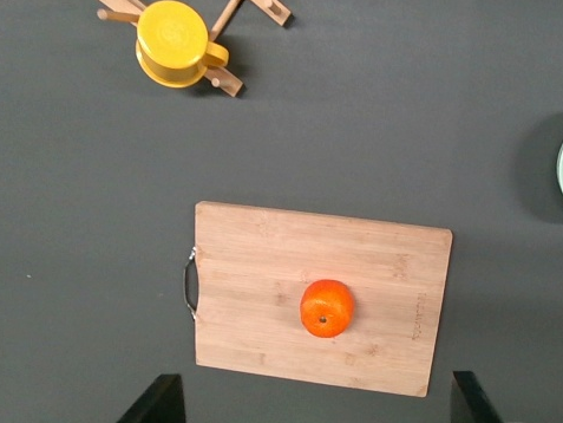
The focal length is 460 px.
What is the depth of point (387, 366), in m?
0.628
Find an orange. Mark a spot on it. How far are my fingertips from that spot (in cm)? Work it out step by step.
Where the fingertips would meet: pixel (319, 402), depth ≈ 16.4 cm
Orange: pixel (327, 304), depth ≈ 55.1 cm
Forward = object depth − fingertip depth = 55.1 − 16.4 = 38.7 cm
Right of the fingertips ≈ -1.4 cm
Down from the fingertips ≈ 2.8 cm
Distance = √(forward² + right² + down²) = √(38.7² + (-1.4)² + 2.8²) = 38.8 cm
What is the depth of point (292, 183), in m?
0.588
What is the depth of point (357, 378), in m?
0.636
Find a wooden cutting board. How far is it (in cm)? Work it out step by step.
Pixel: (259, 256)
Edges: (199, 283), (439, 314)
Apparent span = √((439 − 199)² + (314 − 283)²) = 242 px
Actual span ≈ 32.6 cm
Distance = focal length × actual span / apparent span = 460 × 32.6 / 242 = 62.0 cm
